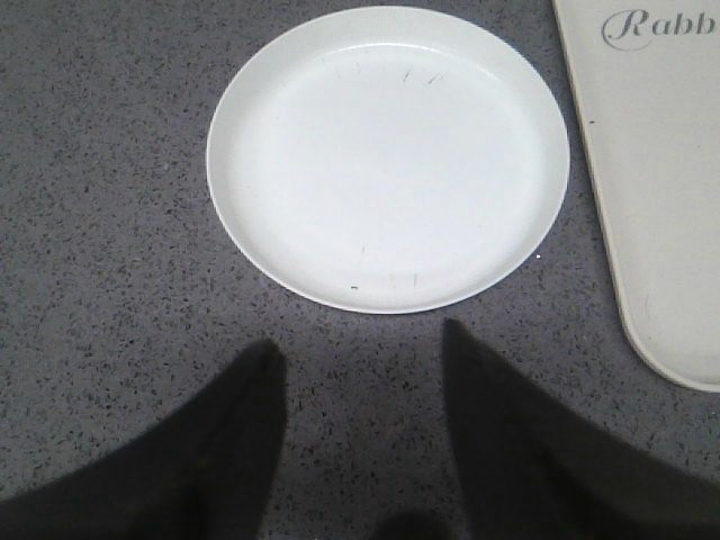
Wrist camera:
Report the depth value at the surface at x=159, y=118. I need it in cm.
About 31.9 centimeters
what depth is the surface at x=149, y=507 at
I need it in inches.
About 2.5 inches
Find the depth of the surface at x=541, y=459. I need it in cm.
About 7.5 centimeters
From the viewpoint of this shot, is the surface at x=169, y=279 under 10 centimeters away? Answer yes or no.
No
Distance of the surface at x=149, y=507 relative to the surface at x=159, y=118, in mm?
About 291 millimeters
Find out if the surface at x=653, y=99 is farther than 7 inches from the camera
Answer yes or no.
Yes
